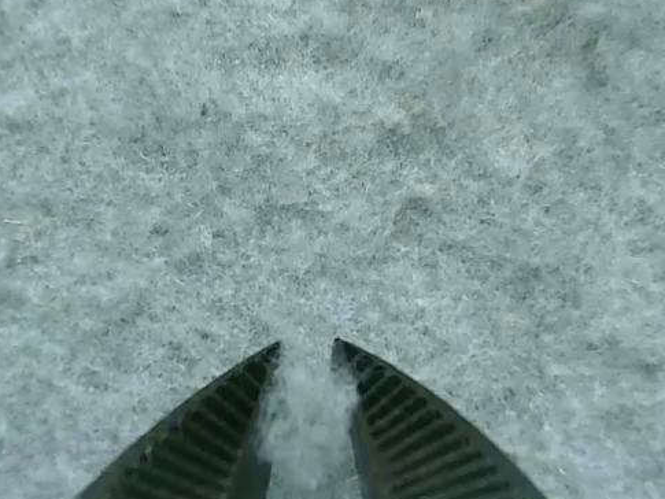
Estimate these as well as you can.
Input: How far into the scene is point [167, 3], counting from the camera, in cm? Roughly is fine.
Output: 14cm
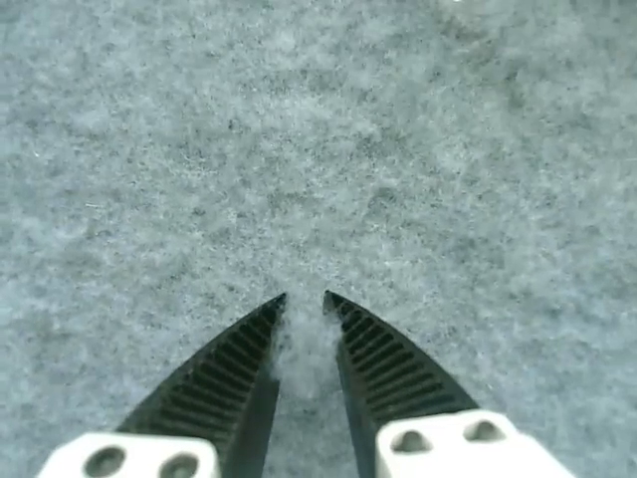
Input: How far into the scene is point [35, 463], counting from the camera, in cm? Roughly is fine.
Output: 13cm
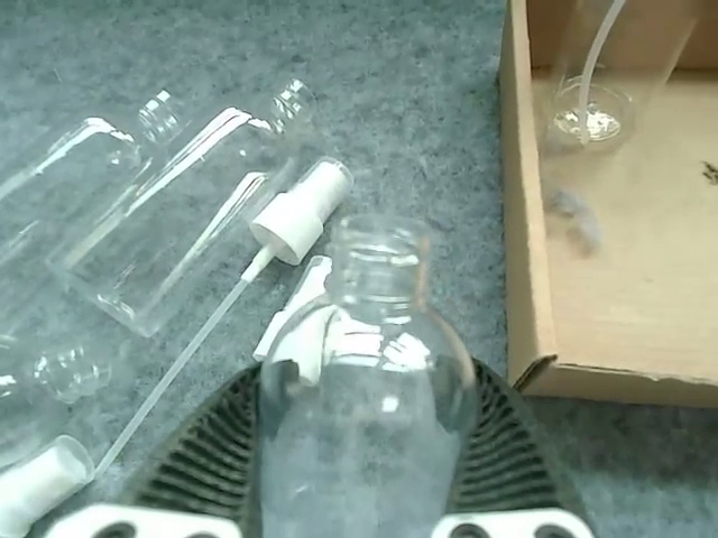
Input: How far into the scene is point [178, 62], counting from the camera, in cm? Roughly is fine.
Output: 25cm
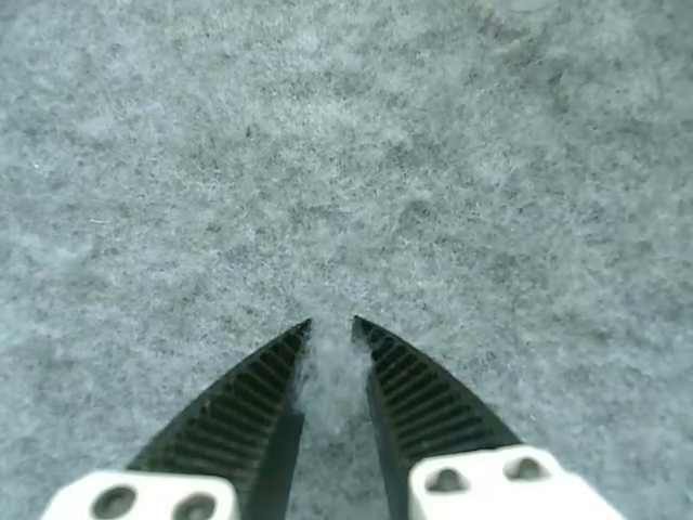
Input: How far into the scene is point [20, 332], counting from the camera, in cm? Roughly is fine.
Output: 14cm
